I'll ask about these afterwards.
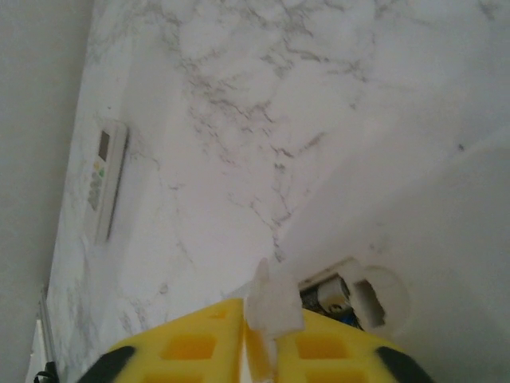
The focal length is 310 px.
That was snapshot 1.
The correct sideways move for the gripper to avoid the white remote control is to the right.
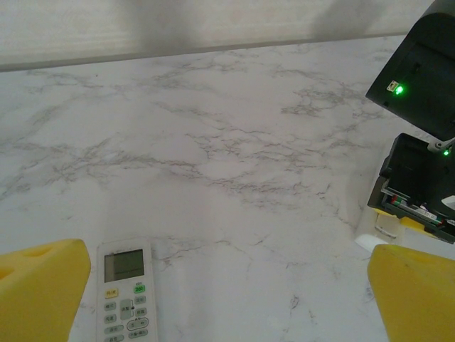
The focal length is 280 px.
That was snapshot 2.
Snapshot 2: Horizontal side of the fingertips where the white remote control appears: left
